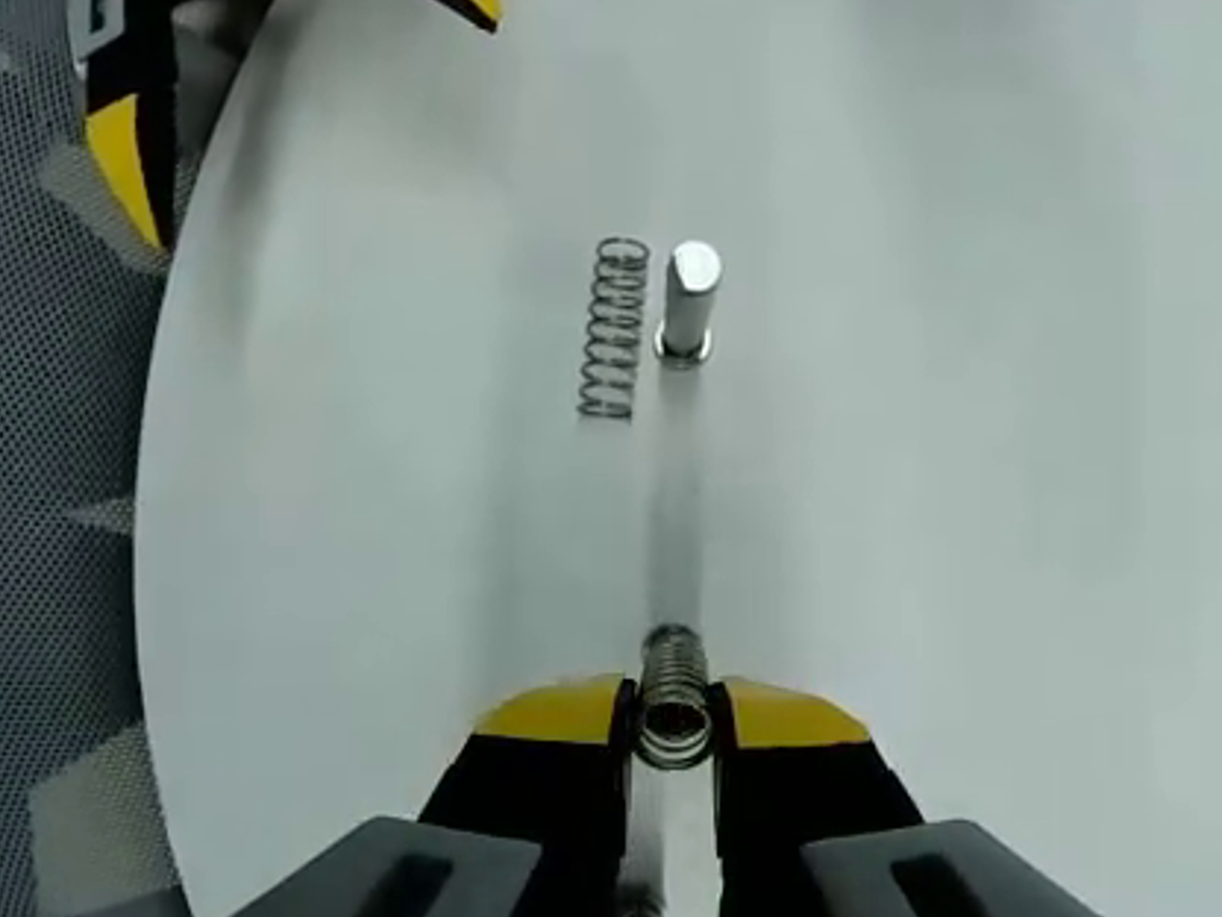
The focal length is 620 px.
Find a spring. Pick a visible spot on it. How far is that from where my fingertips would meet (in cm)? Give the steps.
Where the fingertips would meet: pixel (675, 693), depth ≈ 12.5 cm
Spring: pixel (618, 289), depth ≈ 18.7 cm
Forward = object depth - fingertip depth = 18.7 - 12.5 = 6.2 cm
Right of the fingertips ≈ -1.6 cm
Down from the fingertips ≈ -9.8 cm
Distance = sqrt(forward^2 + right^2 + down^2) = sqrt(6.2^2 + (-1.6)^2 + (-9.8)^2) = 11.7 cm
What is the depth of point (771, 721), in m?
0.091
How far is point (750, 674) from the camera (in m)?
0.166
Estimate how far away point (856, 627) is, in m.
0.169
